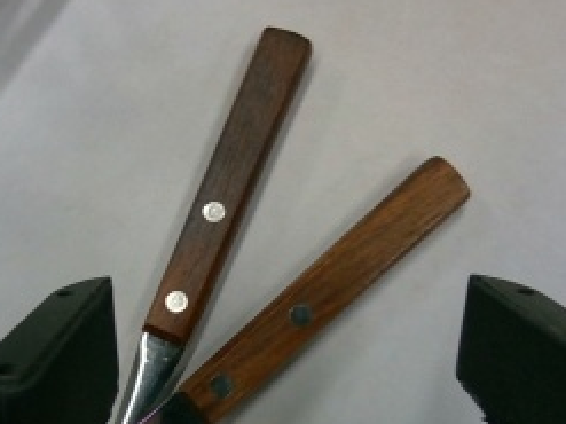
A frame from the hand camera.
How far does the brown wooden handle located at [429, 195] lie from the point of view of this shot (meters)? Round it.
Approximately 0.14 meters.

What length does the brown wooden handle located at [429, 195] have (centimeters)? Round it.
It comes to about 10 centimeters.

